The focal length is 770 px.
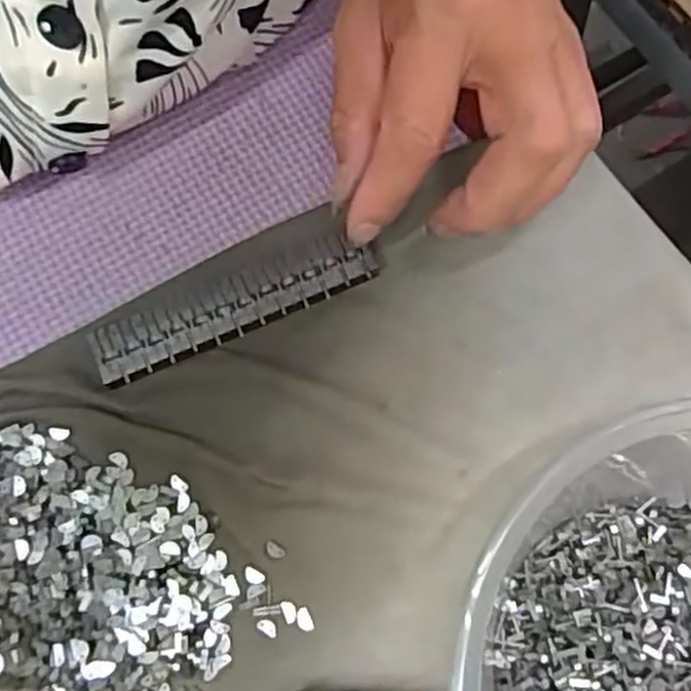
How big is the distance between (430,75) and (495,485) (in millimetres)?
131

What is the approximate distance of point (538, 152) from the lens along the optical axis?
7.92 inches

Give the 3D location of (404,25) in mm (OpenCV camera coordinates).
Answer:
(17, -88, 212)

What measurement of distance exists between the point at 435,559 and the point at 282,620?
2.04 inches

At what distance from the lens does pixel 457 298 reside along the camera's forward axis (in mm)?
271

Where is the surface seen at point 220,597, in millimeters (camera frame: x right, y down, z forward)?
(-38, 79, 247)

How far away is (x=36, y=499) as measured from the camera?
25.4 centimetres

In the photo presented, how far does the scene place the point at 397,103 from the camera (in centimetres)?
21.4

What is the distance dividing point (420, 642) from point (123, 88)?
19.6 cm

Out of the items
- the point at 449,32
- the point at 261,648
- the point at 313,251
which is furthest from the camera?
the point at 313,251

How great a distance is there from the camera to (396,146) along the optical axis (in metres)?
0.216

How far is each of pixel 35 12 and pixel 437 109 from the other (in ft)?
0.378

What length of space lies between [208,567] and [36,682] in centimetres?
5.9

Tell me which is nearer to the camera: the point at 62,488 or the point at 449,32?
the point at 449,32

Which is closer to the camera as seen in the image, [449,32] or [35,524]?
[449,32]

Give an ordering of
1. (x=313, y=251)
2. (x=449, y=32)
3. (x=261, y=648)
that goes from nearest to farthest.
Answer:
(x=449, y=32) < (x=261, y=648) < (x=313, y=251)

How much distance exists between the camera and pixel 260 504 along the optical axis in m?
0.252

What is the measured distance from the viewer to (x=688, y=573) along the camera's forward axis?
9.09 inches

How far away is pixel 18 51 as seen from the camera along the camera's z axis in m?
0.230

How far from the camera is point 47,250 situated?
286 mm

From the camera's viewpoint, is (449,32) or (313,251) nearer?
(449,32)

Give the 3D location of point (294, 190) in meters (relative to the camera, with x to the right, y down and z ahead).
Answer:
(-0.018, -0.057, 0.288)
